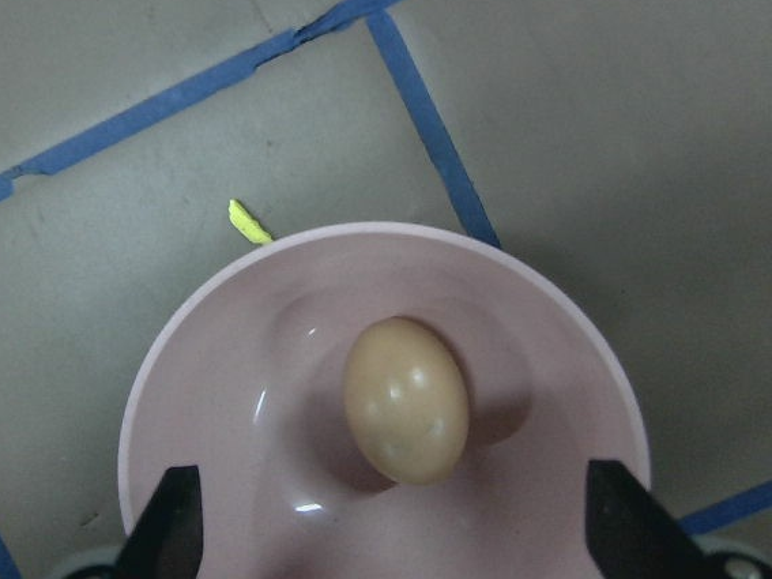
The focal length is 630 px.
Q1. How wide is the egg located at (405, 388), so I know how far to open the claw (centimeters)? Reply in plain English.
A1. From the image, the width of the egg located at (405, 388) is estimated at 4.1 cm.

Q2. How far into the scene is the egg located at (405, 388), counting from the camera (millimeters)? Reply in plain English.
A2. Measured from the camera, the egg located at (405, 388) is 203 mm away.

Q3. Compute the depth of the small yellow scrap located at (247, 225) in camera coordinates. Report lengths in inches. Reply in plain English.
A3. The depth of the small yellow scrap located at (247, 225) is 8.6 in.

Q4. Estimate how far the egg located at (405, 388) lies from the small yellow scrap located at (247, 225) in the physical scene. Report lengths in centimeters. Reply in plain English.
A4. distance from the small yellow scrap located at (247, 225) to the egg located at (405, 388) is roughly 7.7 cm

